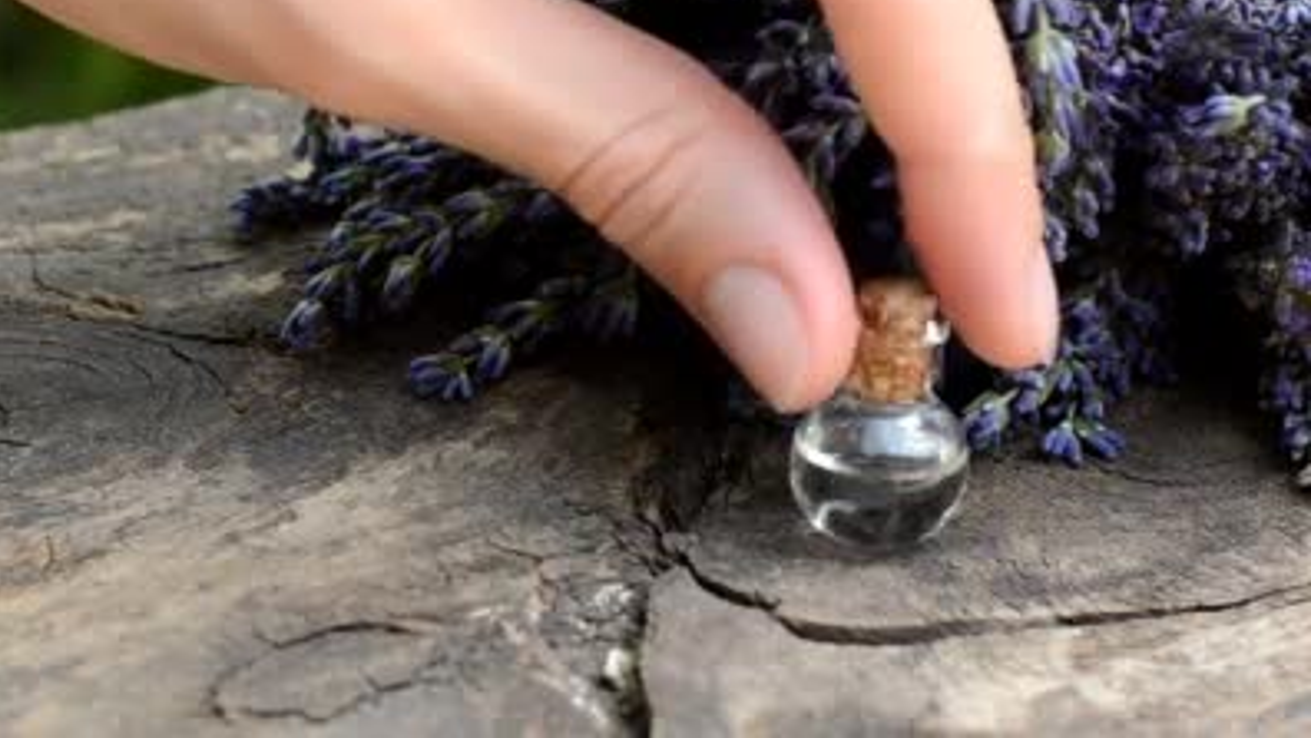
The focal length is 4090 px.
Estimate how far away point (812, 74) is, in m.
0.372
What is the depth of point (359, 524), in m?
0.369
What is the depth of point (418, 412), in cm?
39.0
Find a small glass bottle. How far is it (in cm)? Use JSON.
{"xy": [885, 431], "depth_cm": 36.3}
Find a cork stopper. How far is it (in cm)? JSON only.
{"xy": [895, 342], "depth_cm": 36.4}
